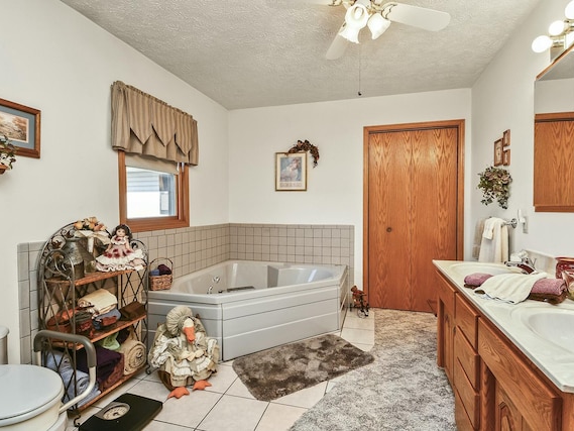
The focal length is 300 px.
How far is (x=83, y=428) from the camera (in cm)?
156

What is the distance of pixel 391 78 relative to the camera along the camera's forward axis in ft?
9.64

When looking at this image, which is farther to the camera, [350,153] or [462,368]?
[350,153]

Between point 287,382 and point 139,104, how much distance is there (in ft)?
7.63

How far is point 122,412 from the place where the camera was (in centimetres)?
172

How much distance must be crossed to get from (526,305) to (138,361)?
2270 millimetres

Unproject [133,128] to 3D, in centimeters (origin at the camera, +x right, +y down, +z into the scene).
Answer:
(-117, -66, 231)

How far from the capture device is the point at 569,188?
5.13ft

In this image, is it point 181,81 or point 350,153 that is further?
point 350,153

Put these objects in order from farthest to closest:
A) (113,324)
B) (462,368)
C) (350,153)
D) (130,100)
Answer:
(350,153) > (130,100) > (113,324) > (462,368)

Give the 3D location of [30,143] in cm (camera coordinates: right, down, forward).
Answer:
(-144, -40, 171)

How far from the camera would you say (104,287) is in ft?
7.10

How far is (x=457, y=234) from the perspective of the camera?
10.8 feet

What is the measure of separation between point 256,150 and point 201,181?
2.85ft

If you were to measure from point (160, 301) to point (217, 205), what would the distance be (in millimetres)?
1515

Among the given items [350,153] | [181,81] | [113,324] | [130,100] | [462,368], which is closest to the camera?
[462,368]

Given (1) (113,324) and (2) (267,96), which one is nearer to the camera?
(1) (113,324)

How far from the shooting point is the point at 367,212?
3.54 metres

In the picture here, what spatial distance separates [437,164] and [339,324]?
2.02 metres

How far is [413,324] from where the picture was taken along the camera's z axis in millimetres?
3086

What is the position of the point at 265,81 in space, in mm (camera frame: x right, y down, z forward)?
(-211, -1335, 3027)

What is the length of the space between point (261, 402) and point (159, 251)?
153 cm

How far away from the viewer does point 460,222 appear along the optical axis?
3.26 metres
